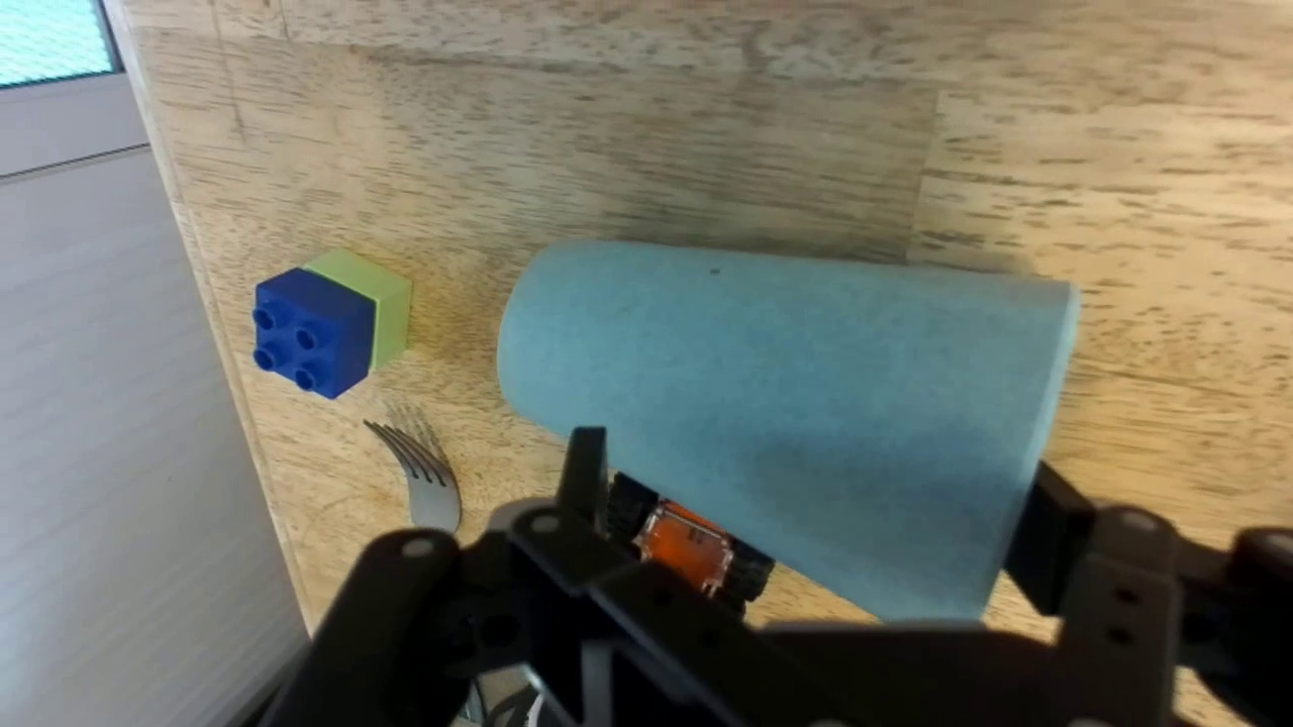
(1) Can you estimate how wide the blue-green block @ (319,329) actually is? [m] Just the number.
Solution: 0.053
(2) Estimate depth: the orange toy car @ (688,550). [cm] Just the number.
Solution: 21.7
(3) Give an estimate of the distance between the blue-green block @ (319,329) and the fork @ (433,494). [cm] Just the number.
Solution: 9.7
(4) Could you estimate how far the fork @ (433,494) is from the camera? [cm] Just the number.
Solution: 30.6
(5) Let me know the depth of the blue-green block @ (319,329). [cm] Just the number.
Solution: 23.5
